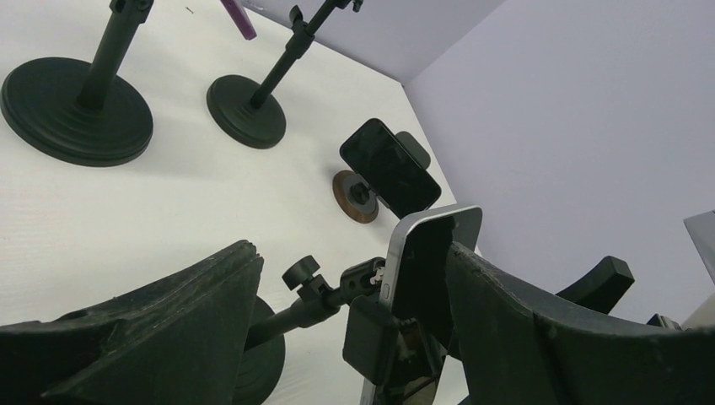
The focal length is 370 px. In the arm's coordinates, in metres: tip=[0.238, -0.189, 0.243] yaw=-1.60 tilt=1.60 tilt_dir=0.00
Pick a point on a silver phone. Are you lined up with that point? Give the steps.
Silver phone: at (427, 224)
Going straight down, the gripper lands at: (149, 375)
Gap right in the picture ≈ 0.035 m
Gap up in the picture ≈ 0.024 m
Picture right, in the arm's axes = (cos(yaw), sin(yaw)) = (cos(-1.60), sin(-1.60)) = (-0.029, -1.000)
Picture up, in the arm's axes = (-sin(yaw), cos(yaw)) = (1.000, -0.029)
Move = gap right * picture right + gap up * picture up = 0.035 * (-0.029, -1.000) + 0.024 * (1.000, -0.029) = (0.023, -0.036) m
Goal = tip + move = (0.238, -0.189) + (0.023, -0.036) = (0.261, -0.225) m
Length of the move = sqrt(0.023^2 + (-0.036)^2) = 0.043 m
Lined up (within 0.02 m)? 0.043 >= 0.02, so no
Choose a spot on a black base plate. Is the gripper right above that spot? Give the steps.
Black base plate: at (254, 126)
Going straight down, the gripper lands at: (149, 375)
Gap right in the picture ≈ 0.006 m
Gap up in the picture ≈ 0.304 m
Picture right, in the arm's axes = (cos(yaw), sin(yaw)) = (cos(-1.60), sin(-1.60)) = (-0.029, -1.000)
Picture up, in the arm's axes = (-sin(yaw), cos(yaw)) = (1.000, -0.029)
Move = gap right * picture right + gap up * picture up = 0.006 * (-0.029, -1.000) + 0.304 * (1.000, -0.029) = (0.304, -0.015) m
Goal = tip + move = (0.238, -0.189) + (0.304, -0.015) = (0.542, -0.204) m
Length of the move = sqrt(0.304^2 + (-0.015)^2) = 0.304 m
Lined up (within 0.02 m)? 0.304 >= 0.02, so no
